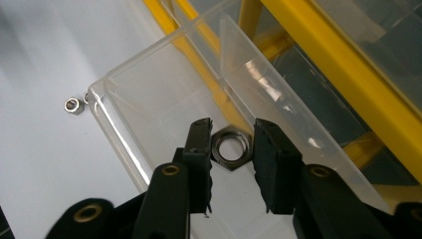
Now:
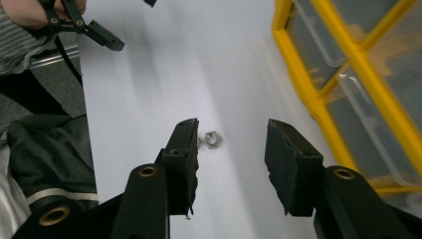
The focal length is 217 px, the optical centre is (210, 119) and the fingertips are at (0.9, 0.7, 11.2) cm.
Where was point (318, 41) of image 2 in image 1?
out of view
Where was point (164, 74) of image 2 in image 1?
[33, 49]
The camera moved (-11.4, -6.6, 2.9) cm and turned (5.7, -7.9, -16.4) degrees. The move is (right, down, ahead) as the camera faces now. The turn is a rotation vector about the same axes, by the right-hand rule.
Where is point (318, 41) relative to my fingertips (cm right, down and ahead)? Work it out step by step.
In image 1: out of view, so can't triangulate
Depth by eye ~ 23.1 cm
Right of the camera = (x - centre x) * depth / focal length = (318 - 210) * 23.1 / 217 = 11.5 cm
Down from the camera = (y - centre y) * depth / focal length = (41 - 119) * 23.1 / 217 = -8.3 cm
From the fingertips = (right, down, depth) - fingertips = (11.5, -8.3, 23.1) - (0.9, 0.7, 11.2) = (10.6, -9.0, 11.9) cm
Would closing now pinch that exact spot? no
